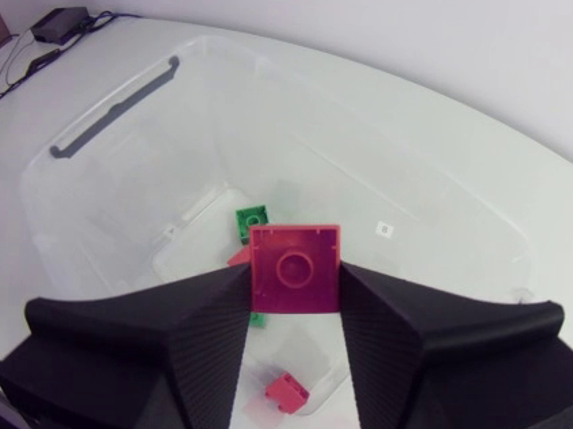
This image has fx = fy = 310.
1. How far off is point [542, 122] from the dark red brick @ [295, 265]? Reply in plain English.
They're about 50.8 centimeters apart.
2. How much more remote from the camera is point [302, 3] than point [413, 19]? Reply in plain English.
About 6.3 centimeters further away.
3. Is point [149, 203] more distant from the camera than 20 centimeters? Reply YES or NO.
YES
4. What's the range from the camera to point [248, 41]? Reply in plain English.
It's about 49.0 centimeters away.
